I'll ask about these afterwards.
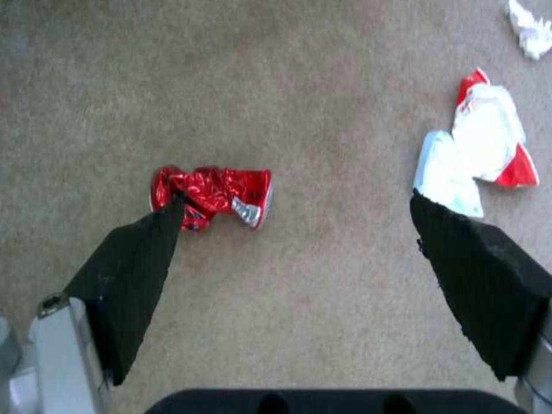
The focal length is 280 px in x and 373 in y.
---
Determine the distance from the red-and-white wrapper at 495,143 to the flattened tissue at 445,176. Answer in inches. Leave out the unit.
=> 3.3
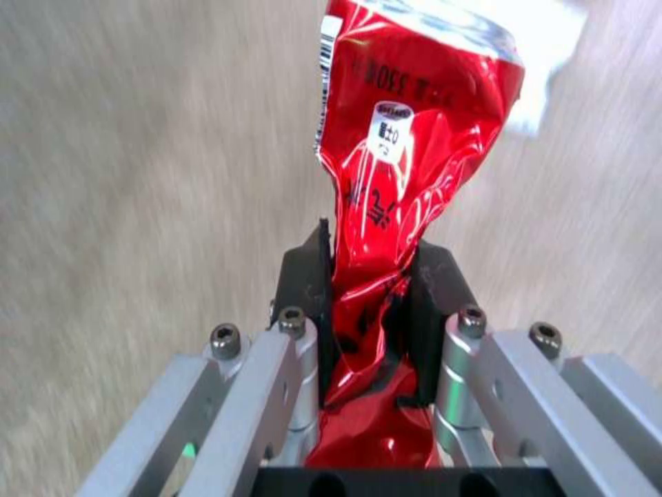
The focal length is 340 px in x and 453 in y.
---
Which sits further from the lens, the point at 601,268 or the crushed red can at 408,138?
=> point at 601,268
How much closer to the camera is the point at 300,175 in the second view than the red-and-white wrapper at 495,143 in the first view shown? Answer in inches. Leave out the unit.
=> 5.0
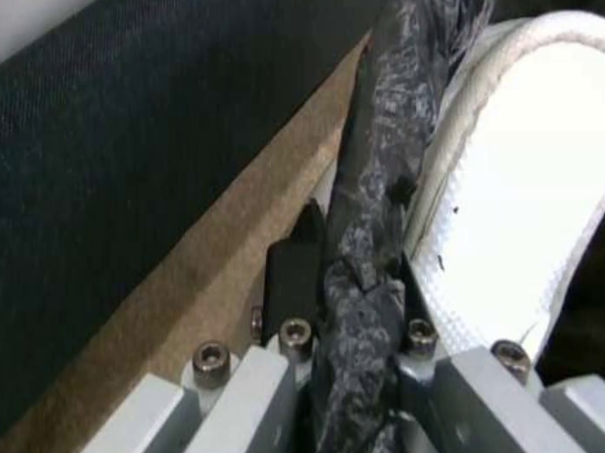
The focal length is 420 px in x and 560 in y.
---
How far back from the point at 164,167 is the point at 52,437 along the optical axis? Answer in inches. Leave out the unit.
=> 5.8
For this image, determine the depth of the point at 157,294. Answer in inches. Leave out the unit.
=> 15.8
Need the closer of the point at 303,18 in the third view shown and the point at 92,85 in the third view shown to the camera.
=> point at 92,85 in the third view shown
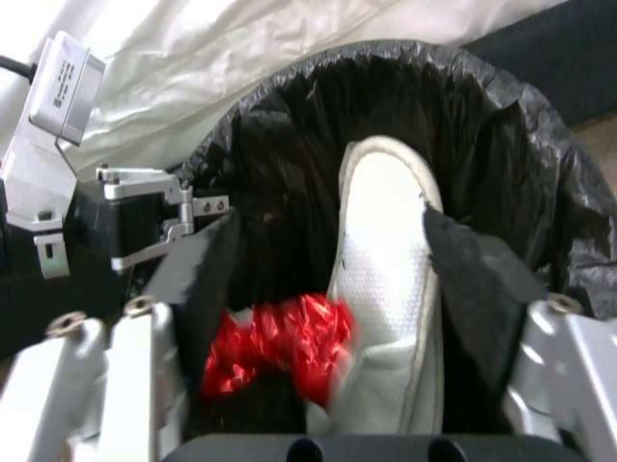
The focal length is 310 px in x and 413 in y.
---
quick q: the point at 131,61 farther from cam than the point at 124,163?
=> no
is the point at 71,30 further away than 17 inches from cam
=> no
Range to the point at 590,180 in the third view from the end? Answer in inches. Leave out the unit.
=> 8.7
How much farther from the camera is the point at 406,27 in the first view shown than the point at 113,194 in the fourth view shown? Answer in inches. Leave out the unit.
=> 11.4
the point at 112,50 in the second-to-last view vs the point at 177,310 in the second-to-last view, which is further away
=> point at 177,310 in the second-to-last view
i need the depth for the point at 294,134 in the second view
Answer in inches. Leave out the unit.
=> 10.1
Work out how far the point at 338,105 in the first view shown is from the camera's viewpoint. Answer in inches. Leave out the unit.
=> 15.1
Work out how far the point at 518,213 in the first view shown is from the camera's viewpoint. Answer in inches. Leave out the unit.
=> 15.8
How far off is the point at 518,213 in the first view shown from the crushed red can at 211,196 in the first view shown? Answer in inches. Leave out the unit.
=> 16.9
